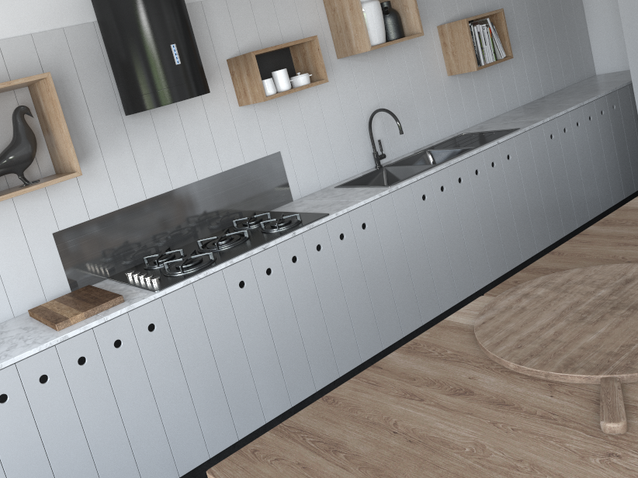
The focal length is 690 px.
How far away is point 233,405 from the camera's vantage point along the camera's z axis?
3.07 metres

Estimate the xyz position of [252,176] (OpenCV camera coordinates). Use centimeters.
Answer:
(-36, -34, 373)

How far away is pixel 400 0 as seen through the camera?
13.5 ft

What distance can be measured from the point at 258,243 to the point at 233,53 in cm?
113

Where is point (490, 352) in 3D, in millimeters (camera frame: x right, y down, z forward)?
(387, 255, 1620)

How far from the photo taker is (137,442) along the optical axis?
9.17 ft

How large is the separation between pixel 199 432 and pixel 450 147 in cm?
232

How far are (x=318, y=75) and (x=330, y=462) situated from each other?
2705 millimetres

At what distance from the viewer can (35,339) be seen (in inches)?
103

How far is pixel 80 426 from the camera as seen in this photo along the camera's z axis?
2640mm

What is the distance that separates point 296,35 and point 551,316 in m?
2.63

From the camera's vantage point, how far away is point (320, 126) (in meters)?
4.01

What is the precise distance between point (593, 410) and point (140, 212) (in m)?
2.46

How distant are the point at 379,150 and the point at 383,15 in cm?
83

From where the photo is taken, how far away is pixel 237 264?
120 inches

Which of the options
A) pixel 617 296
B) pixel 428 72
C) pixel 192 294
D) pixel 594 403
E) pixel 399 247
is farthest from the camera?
pixel 428 72

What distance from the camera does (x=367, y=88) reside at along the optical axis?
13.9 ft

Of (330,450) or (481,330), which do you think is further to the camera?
(481,330)

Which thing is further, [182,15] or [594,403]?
[182,15]

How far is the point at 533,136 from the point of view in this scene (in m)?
4.33

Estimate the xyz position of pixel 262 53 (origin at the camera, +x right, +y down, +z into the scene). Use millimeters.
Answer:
(-308, -1010, 3667)

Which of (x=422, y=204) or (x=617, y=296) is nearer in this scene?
(x=617, y=296)

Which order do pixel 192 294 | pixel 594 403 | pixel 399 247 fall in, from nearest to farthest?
pixel 594 403 → pixel 192 294 → pixel 399 247
